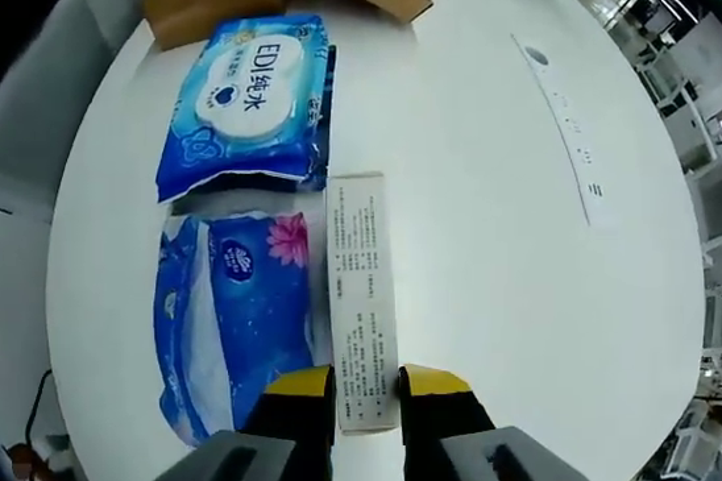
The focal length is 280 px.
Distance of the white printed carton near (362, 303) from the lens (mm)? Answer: 118 mm
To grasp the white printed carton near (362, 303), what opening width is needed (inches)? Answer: 1.1 in
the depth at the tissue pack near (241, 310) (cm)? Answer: 11.3 cm
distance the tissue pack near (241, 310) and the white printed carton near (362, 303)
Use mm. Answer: 55 mm
